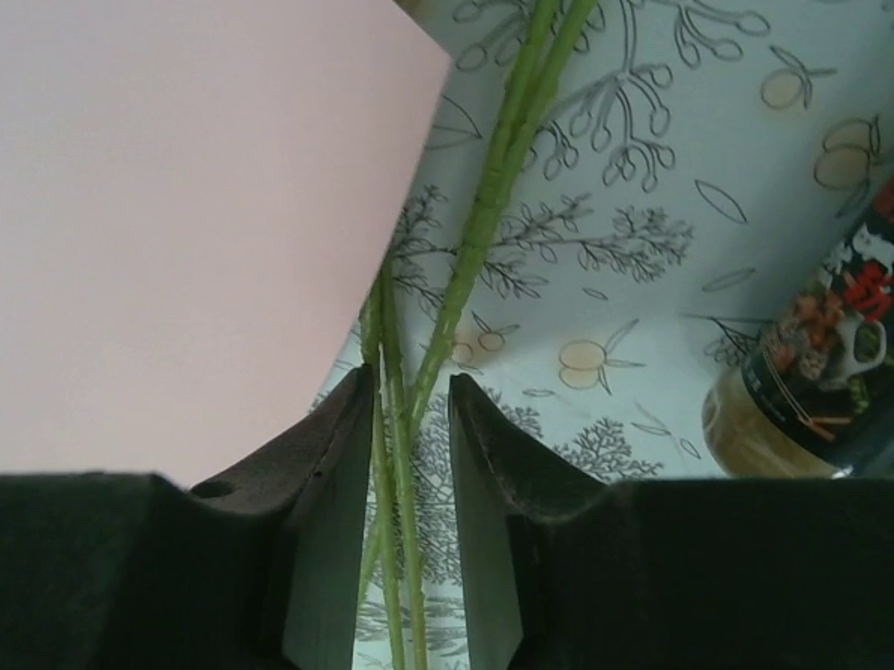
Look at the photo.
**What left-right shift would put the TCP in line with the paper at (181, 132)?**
5.2 cm to the left

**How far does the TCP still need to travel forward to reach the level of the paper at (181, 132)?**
3.4 cm

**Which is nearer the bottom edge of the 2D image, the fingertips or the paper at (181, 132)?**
the fingertips

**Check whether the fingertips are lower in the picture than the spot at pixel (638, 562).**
no

